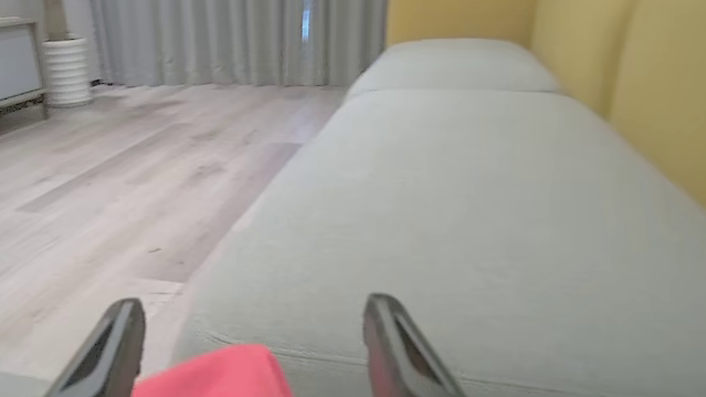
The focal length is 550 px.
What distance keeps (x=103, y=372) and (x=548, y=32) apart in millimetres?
2207

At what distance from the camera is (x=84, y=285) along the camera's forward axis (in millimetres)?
1141

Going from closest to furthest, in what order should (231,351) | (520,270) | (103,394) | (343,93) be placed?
(103,394) → (231,351) → (520,270) → (343,93)

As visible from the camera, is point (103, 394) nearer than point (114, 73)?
Yes

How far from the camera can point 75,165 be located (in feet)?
6.475

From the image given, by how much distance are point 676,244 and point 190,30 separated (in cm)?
343.0

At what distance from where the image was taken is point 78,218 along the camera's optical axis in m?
1.496

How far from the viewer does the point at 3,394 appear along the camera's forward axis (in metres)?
0.309

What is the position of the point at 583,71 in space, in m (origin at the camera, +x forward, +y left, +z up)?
(1.545, -0.567, 0.311)

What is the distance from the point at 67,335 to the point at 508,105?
0.982 meters

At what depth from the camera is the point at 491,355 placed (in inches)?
16.83

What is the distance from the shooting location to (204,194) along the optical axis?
1714 mm

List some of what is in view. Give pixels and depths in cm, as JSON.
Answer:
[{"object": "wood floor", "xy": [34, 192], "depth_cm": 168.5}]

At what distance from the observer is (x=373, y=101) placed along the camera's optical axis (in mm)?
1272

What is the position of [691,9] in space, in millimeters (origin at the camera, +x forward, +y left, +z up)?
(1015, -532, 297)

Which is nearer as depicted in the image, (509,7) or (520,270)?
(520,270)

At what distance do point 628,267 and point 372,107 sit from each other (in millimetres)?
735

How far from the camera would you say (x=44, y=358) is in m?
0.890
